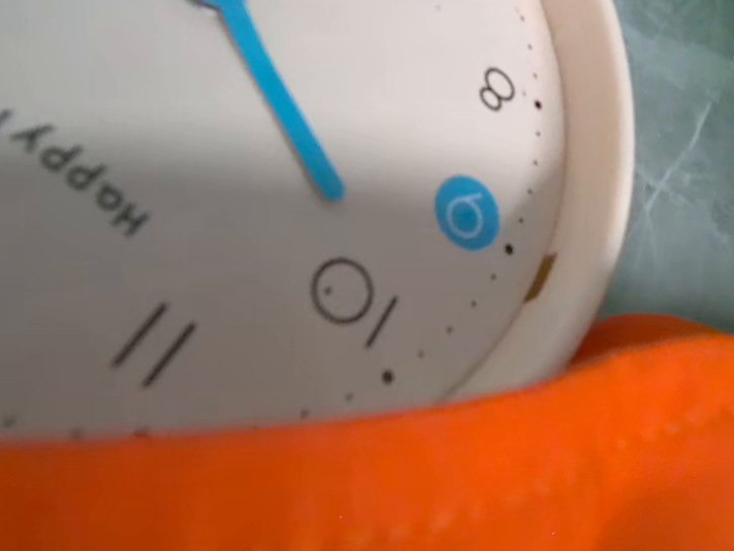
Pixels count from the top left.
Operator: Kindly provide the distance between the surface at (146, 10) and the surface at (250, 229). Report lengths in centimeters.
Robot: ~2.9 centimeters
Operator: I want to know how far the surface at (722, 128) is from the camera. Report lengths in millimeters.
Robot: ~165 millimeters
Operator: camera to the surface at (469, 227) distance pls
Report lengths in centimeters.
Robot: ~10.3 centimeters
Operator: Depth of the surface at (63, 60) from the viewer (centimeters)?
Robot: ~9.0 centimeters
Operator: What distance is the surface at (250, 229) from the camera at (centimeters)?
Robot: ~9.2 centimeters
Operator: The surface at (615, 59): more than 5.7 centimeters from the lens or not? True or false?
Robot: true
